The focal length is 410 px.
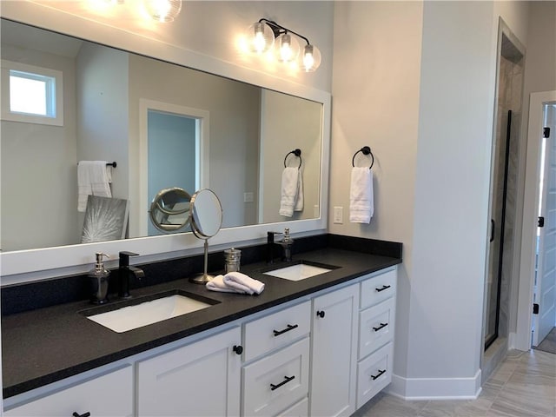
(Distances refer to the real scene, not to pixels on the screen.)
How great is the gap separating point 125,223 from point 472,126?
2.04 m

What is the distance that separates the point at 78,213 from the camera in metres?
1.58

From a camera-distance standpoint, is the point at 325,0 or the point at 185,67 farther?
the point at 325,0

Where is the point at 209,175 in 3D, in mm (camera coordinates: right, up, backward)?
(-352, 168, -2123)

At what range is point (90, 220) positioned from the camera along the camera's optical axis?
1.63 m

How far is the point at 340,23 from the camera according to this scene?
2752 millimetres

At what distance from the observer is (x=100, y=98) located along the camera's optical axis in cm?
166

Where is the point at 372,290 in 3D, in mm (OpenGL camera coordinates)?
(525, -457, -2291)

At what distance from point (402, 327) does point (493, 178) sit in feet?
3.67

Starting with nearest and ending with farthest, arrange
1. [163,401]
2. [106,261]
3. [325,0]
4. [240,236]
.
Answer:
[163,401] → [106,261] → [240,236] → [325,0]

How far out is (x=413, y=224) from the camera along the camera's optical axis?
8.14 feet

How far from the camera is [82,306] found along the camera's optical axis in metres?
1.52

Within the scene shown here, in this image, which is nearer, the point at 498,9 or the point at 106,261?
the point at 106,261

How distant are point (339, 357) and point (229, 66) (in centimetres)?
158

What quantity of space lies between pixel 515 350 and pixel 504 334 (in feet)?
0.66

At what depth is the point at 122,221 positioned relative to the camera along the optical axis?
5.72 feet

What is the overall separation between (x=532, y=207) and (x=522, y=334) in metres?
1.04

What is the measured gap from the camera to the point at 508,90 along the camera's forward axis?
313cm

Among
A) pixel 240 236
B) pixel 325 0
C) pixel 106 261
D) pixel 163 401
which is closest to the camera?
pixel 163 401

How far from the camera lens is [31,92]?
1.46 metres

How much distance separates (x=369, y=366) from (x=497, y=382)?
113 centimetres

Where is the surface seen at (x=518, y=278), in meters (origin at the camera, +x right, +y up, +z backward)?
(1.92, -0.56, -3.29)

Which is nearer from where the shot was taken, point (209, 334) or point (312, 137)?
point (209, 334)
